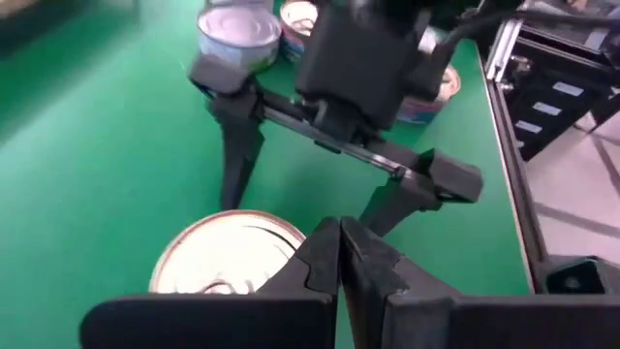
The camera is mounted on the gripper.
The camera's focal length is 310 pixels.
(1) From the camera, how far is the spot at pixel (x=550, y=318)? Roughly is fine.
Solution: 3 cm
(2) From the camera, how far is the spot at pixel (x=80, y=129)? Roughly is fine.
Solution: 24 cm
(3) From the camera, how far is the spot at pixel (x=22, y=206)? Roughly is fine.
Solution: 20 cm
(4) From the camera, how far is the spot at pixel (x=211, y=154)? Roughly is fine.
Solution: 25 cm
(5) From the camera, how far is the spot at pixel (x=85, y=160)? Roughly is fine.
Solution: 22 cm
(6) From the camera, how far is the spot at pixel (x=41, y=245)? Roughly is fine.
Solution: 18 cm
